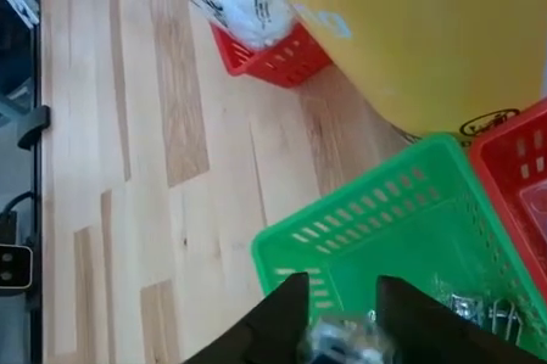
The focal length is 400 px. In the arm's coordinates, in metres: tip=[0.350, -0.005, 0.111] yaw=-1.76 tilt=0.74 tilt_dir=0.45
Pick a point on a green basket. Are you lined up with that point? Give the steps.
Green basket: at (404, 230)
Spot straight below the gripper: (432, 295)
Offset right in the image ≈ -0.013 m
Offset up in the image ≈ 0.037 m
Image right, in the arm's axes = (cos(yaw), sin(yaw)) = (cos(-1.76), sin(-1.76)) = (-0.188, -0.982)
Image up, in the arm's axes = (-sin(yaw), cos(yaw)) = (0.982, -0.188)
Move = offset right × image right + offset up × image up = -0.013 × (-0.188, -0.982) + 0.037 × (0.982, -0.188) = (0.039, 0.006) m
Goal = tip + move = (0.350, -0.005) + (0.039, 0.006) = (0.389, 0.001) m
Length of the move = √(0.039² + 0.006²) = 0.039 m
Lined up (within 0.02 m)? 0.039 ≥ 0.02, so no
